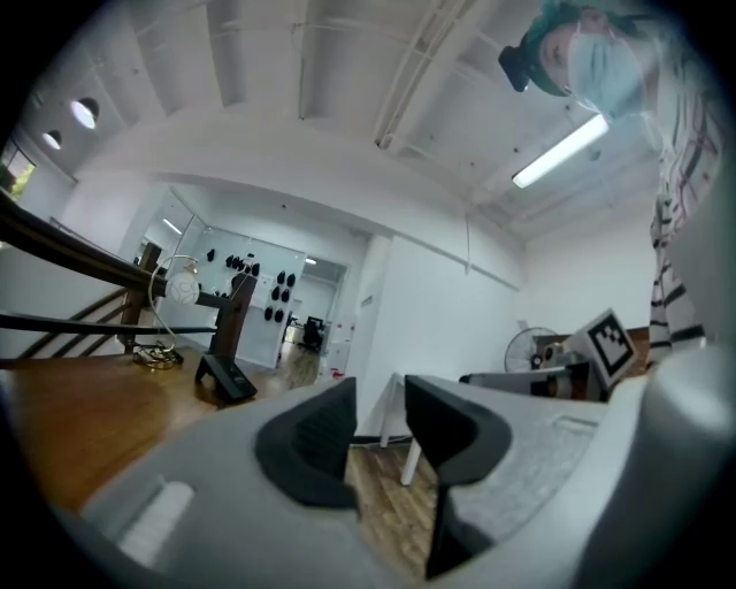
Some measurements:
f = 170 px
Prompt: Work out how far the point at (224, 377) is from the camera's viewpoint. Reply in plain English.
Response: Approximately 0.45 m.

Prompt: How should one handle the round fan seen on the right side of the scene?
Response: It should be held by its base or stand, with fingers kept clear of the blades.

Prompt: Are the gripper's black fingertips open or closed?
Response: The black fingertips are open, with a gap between them.

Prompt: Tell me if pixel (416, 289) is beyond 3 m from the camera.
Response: no

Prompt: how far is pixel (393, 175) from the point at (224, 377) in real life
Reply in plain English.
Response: They're about 2.76 m apart.

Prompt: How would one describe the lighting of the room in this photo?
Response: Bright, with ceiling lights switched on.

